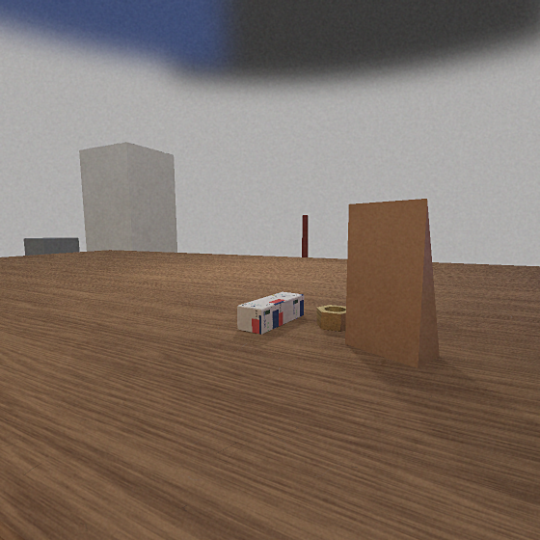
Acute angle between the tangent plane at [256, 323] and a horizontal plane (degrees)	90 deg
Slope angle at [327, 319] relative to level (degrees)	90 deg
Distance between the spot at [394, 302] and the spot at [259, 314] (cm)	12 centimetres
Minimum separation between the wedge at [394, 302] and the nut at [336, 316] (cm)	2 centimetres
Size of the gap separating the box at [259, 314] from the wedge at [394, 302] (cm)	7 centimetres
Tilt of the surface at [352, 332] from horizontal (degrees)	90 deg
